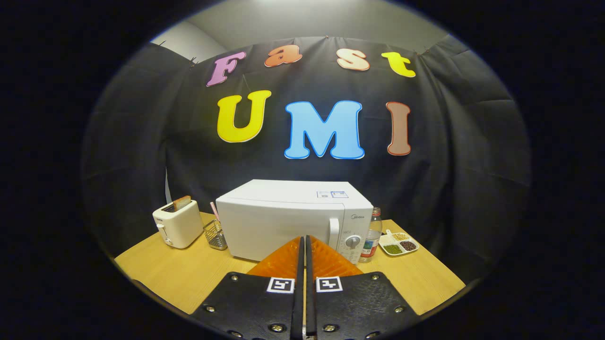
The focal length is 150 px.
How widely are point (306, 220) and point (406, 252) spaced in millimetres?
397

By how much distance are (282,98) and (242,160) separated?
0.40m

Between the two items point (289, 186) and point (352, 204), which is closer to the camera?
point (352, 204)

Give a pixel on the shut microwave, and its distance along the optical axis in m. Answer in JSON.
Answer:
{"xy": [288, 219], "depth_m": 0.336}

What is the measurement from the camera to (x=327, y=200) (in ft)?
1.22

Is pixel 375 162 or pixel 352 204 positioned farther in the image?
pixel 375 162

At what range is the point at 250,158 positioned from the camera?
2.287ft

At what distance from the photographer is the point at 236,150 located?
2.284ft

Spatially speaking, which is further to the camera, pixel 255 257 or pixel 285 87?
pixel 285 87

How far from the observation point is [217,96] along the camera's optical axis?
0.68 meters

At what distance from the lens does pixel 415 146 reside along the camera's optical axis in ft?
2.04

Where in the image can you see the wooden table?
(189, 273)

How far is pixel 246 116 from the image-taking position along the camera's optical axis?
26.77 inches

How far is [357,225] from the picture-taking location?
0.34 meters

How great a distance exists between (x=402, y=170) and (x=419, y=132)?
0.815 ft

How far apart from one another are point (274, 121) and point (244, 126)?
15.9 cm

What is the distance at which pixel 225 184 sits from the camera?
0.72 m

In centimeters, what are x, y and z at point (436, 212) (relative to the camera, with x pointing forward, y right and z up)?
(61.1, 72.3, -23.3)

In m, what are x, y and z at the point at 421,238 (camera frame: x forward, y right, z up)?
(0.654, 0.678, -0.423)
